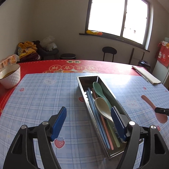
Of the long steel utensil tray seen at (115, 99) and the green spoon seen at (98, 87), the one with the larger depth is the green spoon.
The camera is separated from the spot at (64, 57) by one hundred three centimetres.
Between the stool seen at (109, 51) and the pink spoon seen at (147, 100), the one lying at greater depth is the stool.
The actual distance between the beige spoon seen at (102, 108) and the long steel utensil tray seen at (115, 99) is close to five centimetres.
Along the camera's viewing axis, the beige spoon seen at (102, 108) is twenty-one centimetres out.
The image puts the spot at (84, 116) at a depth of twenty-one centimetres.
